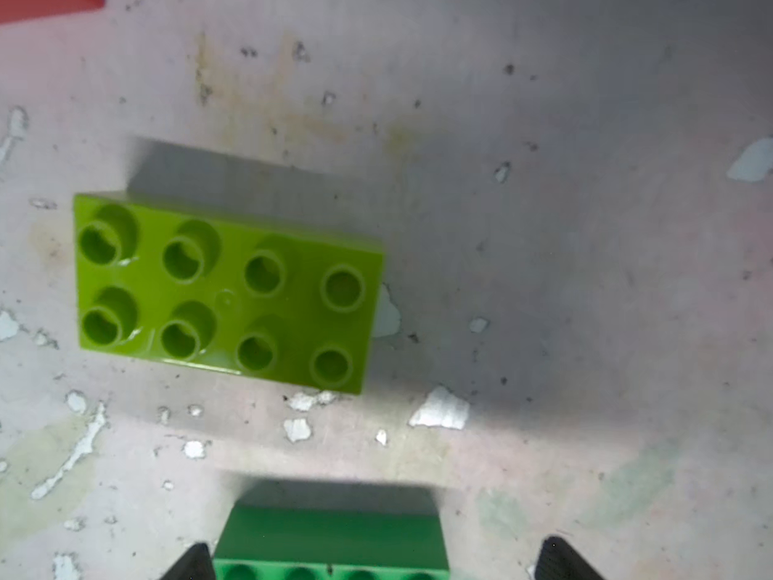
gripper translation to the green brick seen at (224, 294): 32 mm left, then 51 mm up, then 20 mm forward.
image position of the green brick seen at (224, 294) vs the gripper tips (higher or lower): Higher.
